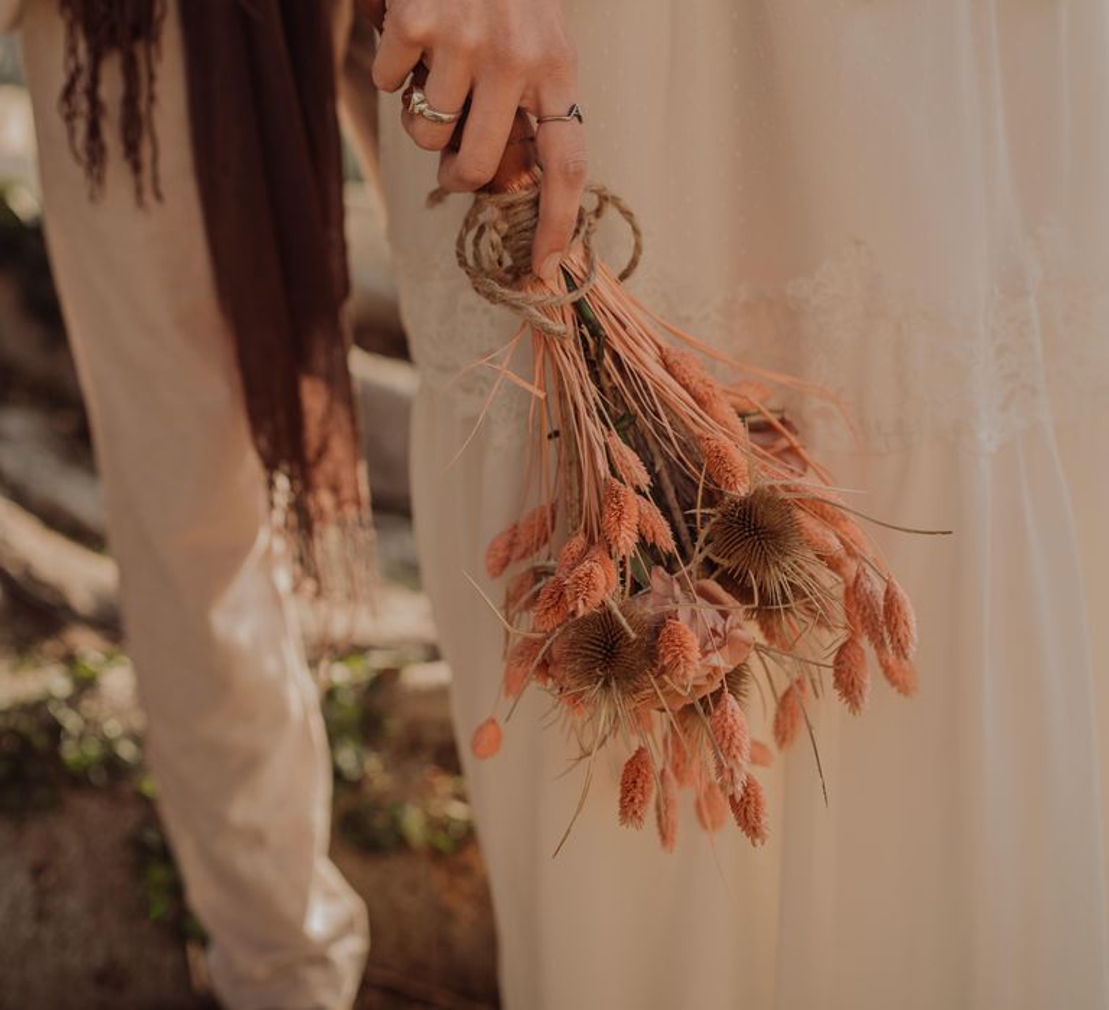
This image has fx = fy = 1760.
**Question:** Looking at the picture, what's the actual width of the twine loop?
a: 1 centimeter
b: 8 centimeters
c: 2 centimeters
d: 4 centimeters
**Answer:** b

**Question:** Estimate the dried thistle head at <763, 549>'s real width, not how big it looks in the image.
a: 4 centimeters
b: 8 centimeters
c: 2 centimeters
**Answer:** a

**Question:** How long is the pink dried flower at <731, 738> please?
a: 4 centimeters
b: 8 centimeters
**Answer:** a

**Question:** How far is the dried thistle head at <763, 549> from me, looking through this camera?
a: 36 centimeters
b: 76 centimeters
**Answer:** b

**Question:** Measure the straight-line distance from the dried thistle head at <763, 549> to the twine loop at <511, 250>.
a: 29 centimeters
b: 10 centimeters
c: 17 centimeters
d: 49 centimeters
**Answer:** c

